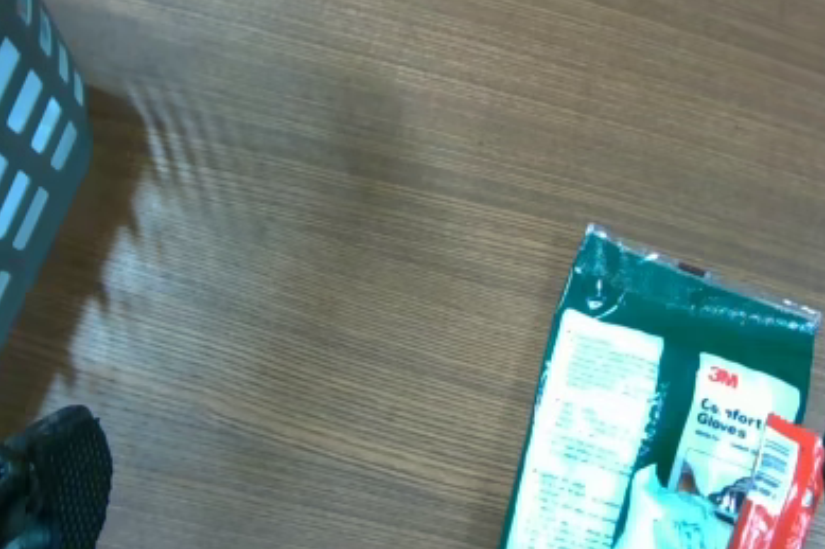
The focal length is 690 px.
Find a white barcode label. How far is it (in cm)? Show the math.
Pixel: (775, 467)
Opposite edges: (766, 505), (783, 437)
Size in the image = √((783 - 766)² + (505 - 437)²) = 70 px
Real size ≈ 3.3 cm
Distance from the camera = focal length · real size / size in the image = 690 · 3.3 / 70 = 32.5 cm
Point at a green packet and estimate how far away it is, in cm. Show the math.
Pixel: (675, 359)
Opposite edges: (536, 400), (756, 458)
Size in the image = √((756 - 536)² + (458 - 400)²) = 228 px
Real size ≈ 11.1 cm
Distance from the camera = focal length · real size / size in the image = 690 · 11.1 / 228 = 33.6 cm
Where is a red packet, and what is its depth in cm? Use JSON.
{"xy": [775, 514], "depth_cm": 32.8}
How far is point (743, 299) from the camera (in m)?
0.362
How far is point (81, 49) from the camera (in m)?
0.360
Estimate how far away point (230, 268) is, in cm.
33.9
